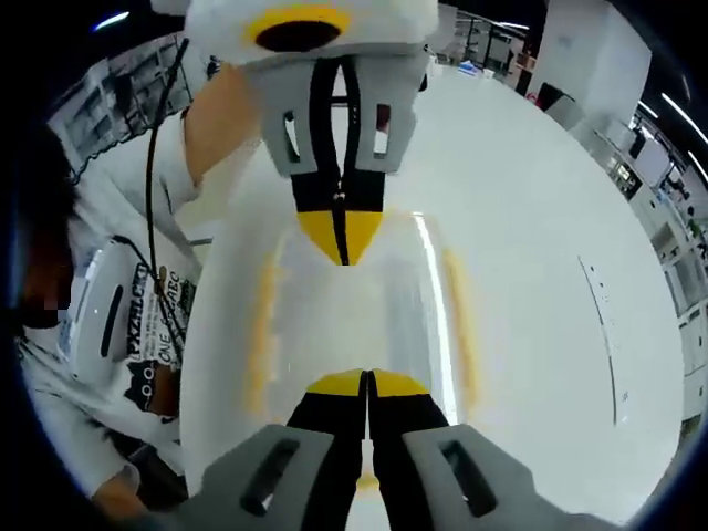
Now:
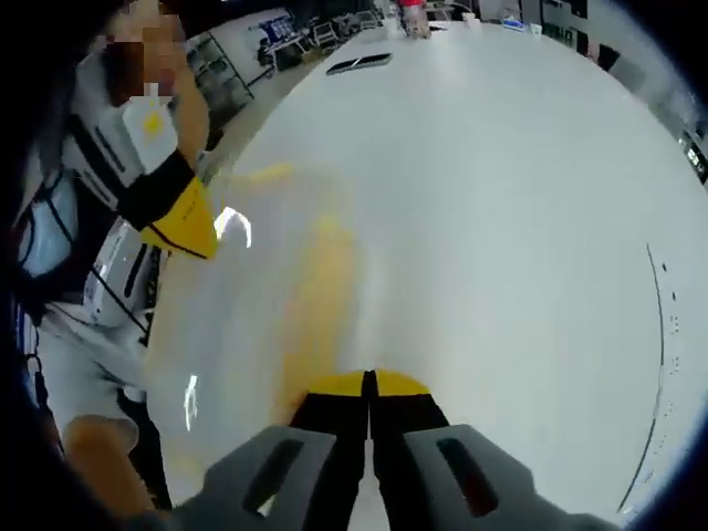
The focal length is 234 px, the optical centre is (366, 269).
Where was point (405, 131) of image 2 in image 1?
[415, 182]
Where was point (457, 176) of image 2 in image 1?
[461, 222]
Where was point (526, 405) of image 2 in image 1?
[530, 352]
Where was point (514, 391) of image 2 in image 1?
[522, 345]
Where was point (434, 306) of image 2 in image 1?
[470, 305]
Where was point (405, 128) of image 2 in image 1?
[415, 180]
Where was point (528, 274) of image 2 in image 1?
[512, 282]
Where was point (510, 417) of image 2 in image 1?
[524, 360]
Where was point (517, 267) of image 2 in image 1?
[506, 278]
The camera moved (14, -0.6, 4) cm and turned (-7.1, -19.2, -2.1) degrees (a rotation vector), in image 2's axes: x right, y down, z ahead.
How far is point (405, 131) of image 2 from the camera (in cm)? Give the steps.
In image 1: (415, 182)
Lens distortion: too large to triangulate
Depth by eye ≈ 23.4 cm
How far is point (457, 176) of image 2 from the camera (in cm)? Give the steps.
In image 1: (461, 222)
Lens distortion: too large to triangulate
Depth by eye ≈ 18.7 cm
